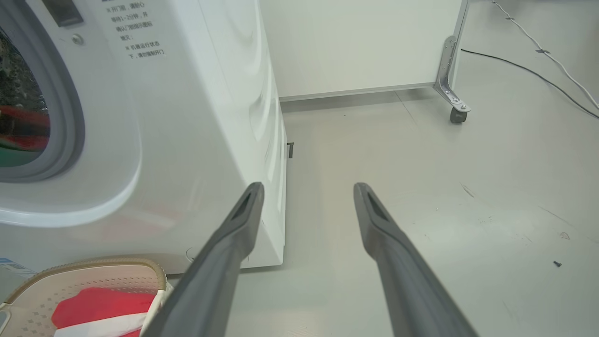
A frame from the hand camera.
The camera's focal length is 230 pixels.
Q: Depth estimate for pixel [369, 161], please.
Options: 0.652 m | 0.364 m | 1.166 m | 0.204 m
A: 0.652 m
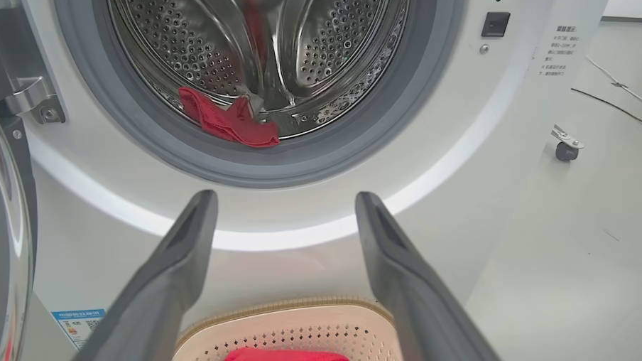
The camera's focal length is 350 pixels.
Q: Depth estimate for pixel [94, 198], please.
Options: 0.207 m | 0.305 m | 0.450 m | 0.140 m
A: 0.305 m
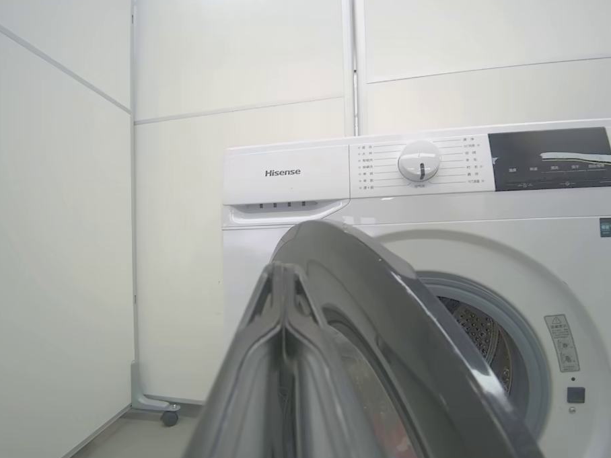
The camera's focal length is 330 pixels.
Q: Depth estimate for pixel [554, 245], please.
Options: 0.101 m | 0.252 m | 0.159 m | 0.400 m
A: 0.400 m
